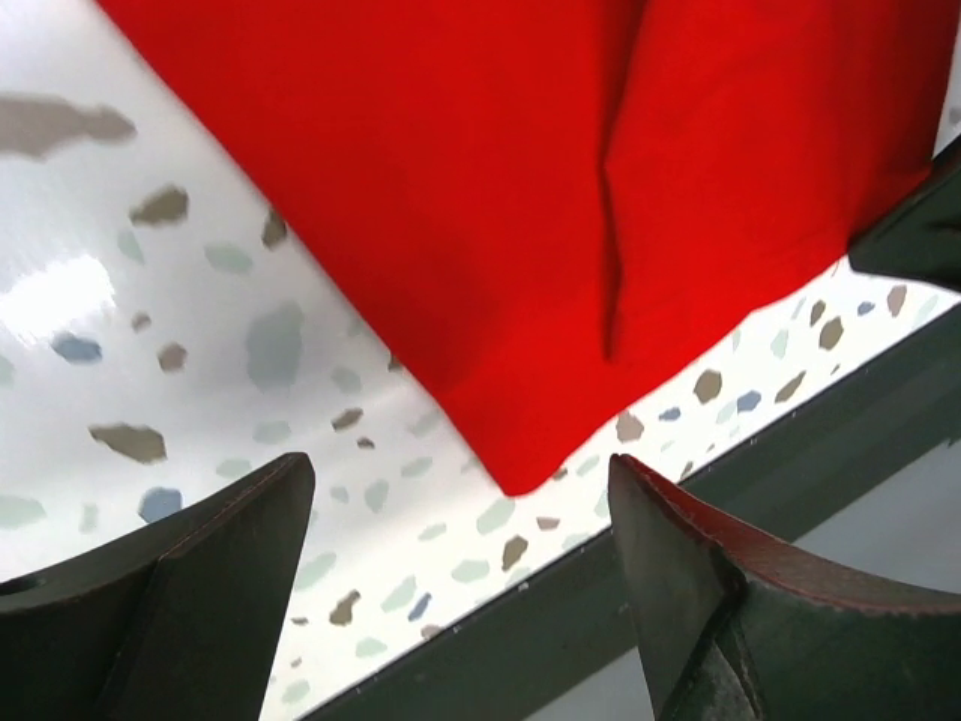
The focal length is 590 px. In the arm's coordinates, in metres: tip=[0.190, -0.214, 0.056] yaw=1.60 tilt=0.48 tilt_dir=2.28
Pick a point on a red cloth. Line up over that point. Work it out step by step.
Red cloth: at (428, 138)
Spot straight below the gripper: (407, 373)
Error right in the picture ≈ 0.009 m
Error up in the picture ≈ 0.070 m
Picture right, in the arm's axes = (cos(yaw), sin(yaw)) = (cos(1.60), sin(1.60)) = (-0.029, 1.000)
Picture up, in the arm's axes = (-sin(yaw), cos(yaw)) = (-1.000, -0.029)
Move = error right * picture right + error up * picture up = 0.009 * (-0.029, 1.000) + 0.070 * (-1.000, -0.029) = (-0.070, 0.007) m
New position = tip + move = (0.190, -0.214) + (-0.070, 0.007) = (0.120, -0.207) m
Distance to move = sqrt((-0.070)^2 + 0.007^2) = 0.070 m
Already lined up (within 0.02 m)? 0.070 >= 0.02, so no
